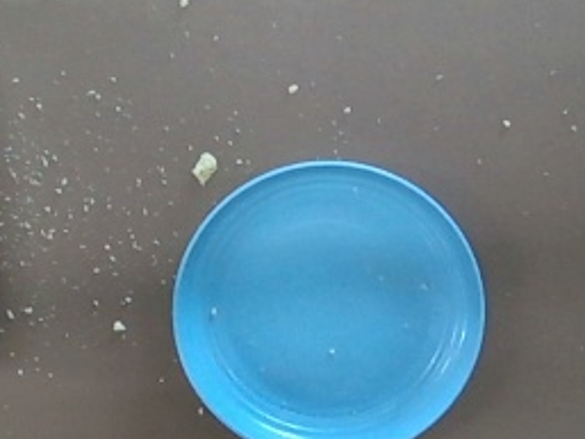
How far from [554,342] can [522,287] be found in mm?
43

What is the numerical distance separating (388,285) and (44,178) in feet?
0.77

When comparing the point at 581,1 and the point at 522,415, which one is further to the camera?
the point at 522,415

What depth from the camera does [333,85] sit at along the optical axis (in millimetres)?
563

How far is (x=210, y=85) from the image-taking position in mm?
564

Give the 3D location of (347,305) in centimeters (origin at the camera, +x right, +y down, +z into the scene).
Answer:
(3.6, 5.7, 57.8)

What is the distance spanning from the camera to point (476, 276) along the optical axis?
55.8cm

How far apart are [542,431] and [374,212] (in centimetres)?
19.0

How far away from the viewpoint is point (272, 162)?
1.873ft

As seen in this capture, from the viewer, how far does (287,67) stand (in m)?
0.56

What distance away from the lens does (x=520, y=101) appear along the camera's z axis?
563mm

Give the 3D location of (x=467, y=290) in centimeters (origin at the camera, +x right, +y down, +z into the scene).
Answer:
(11.1, 4.5, 56.4)

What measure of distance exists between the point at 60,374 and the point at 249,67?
0.797 ft

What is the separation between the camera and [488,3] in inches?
21.82

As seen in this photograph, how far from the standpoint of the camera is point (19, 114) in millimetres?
568

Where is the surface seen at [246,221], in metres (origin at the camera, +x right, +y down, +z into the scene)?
(-0.029, 0.002, 0.564)

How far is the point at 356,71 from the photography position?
562 mm

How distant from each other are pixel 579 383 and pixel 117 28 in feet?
1.25

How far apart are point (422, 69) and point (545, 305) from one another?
6.86 inches
